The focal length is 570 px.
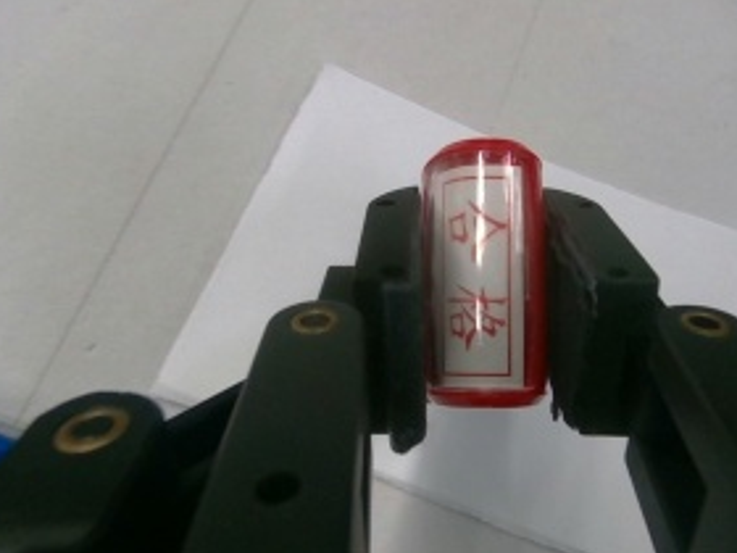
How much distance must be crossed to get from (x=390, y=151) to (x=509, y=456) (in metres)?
0.097

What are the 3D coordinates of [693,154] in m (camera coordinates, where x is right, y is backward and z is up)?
(0.107, -0.177, 0.040)

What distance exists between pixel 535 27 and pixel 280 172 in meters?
0.101

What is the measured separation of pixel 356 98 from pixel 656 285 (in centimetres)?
12.8

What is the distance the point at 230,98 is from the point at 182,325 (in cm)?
7.3

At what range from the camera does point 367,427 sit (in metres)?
0.069

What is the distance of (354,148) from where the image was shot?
0.585 feet

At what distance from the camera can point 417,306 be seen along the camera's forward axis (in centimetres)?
8.4

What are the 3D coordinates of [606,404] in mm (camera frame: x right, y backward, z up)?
(37, -85, -20)

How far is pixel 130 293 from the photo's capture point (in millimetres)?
170

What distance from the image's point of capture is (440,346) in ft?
0.327

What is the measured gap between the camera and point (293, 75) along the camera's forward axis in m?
0.189

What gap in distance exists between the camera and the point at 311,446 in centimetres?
5.9

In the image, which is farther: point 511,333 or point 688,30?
point 688,30

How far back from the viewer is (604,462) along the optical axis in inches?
5.91

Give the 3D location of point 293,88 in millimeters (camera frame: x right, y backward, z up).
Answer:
(-23, -188, 60)

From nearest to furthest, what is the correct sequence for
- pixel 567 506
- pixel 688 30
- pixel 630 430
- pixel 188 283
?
pixel 630 430 → pixel 567 506 → pixel 188 283 → pixel 688 30

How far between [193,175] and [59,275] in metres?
0.047

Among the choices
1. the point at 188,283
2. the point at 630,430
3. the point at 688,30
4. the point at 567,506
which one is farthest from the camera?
the point at 688,30

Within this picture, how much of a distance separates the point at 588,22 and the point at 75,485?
20.3 cm

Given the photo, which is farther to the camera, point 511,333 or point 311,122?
point 311,122

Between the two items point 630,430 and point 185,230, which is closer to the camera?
point 630,430

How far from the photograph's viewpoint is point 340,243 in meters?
0.170
